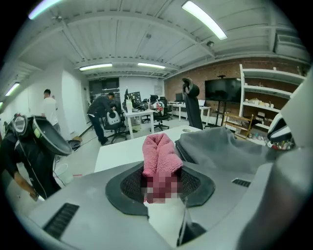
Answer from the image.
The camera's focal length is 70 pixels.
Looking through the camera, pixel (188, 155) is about 0.13 metres away.
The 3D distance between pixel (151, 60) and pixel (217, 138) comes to 3.90 metres.
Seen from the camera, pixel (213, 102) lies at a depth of 2.39 metres.
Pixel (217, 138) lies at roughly 0.20 metres from the camera.
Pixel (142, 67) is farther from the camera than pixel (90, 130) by 0.60 metres.
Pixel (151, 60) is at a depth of 2.71 metres.
